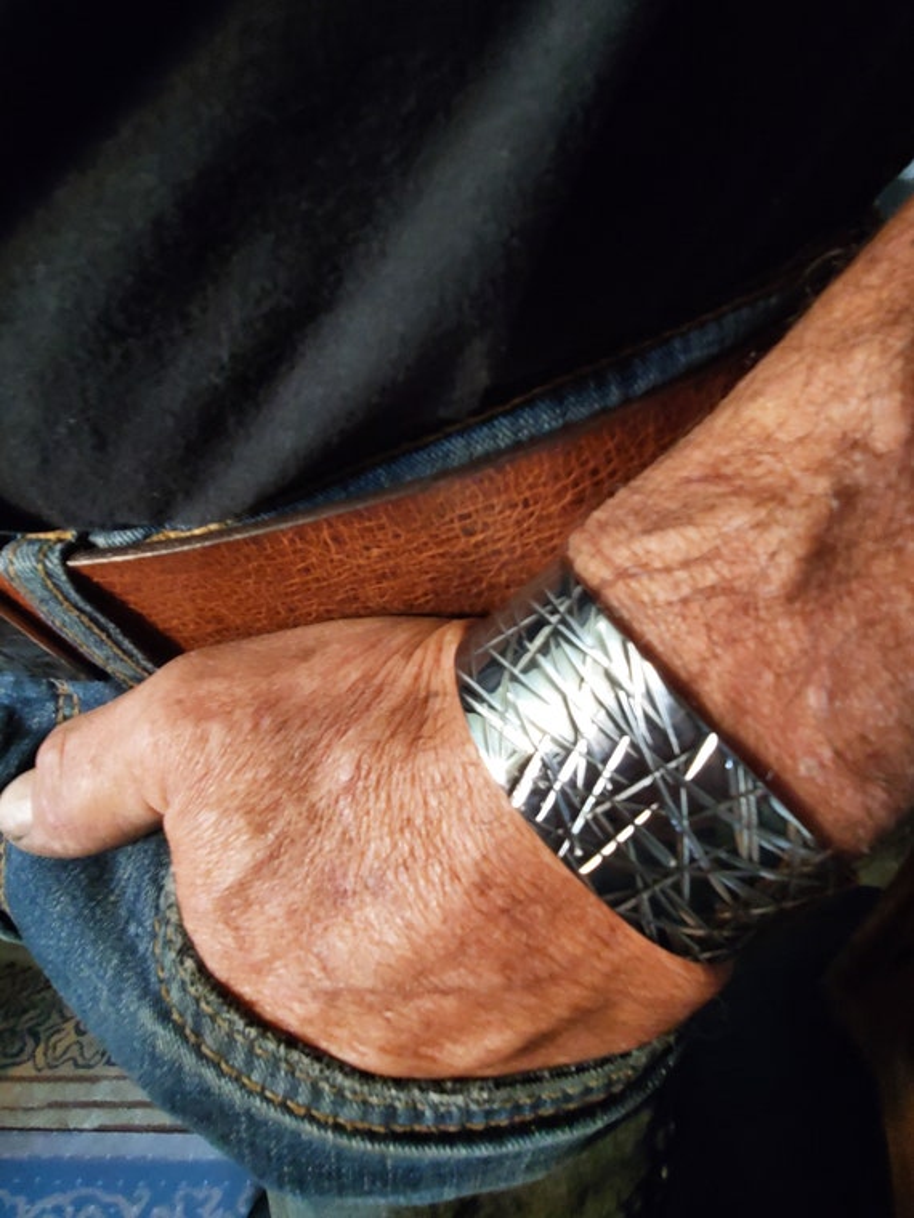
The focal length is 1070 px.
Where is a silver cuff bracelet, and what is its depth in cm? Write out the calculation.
Position in the image: (630, 776)
Edge pixels: (483, 622), (762, 917)
Size in pixels = √((762 - 483)² + (917 - 622)²) = 406 px
Physical size ≈ 6.3 cm
Distance = focal length · physical size / size in pixels = 1070 · 6.3 / 406 = 16.6 cm
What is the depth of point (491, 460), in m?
0.192
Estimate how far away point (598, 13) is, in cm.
15.2
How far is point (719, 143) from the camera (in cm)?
16.7
